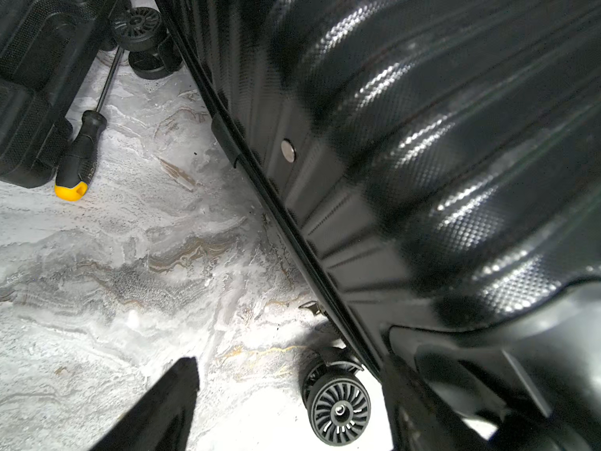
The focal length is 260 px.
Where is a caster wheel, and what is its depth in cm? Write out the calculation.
Position in the image: (338, 405)
Edges: (315, 382), (360, 434)
Apparent size = √((360 - 315)² + (434 - 382)²) = 69 px
Actual size ≈ 5.8 cm
Depth = focal length × actual size / apparent size = 260 × 5.8 / 69 = 21.9 cm
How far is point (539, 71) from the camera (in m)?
0.07
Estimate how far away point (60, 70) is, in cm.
24.5
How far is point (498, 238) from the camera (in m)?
0.07
